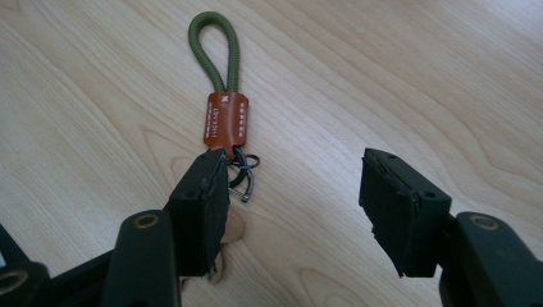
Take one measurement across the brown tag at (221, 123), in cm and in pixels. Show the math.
Physical size ≈ 2.4 cm
Edge pixels: (207, 122), (246, 127)
Size in the image = √((246 − 207)² + (127 − 122)²) = 39 px
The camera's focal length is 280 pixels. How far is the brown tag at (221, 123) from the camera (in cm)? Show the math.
Distance from the camera = focal length × physical size ÷ size in the image = 280 × 2.4 ÷ 39 = 17.2 cm
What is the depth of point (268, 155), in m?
0.170
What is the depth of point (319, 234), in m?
0.158
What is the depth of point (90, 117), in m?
0.182
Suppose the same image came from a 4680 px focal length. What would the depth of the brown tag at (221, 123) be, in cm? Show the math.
Distance from the camera = focal length × physical size ÷ size in the image = 4680 × 2.4 ÷ 39 = 288.0 cm
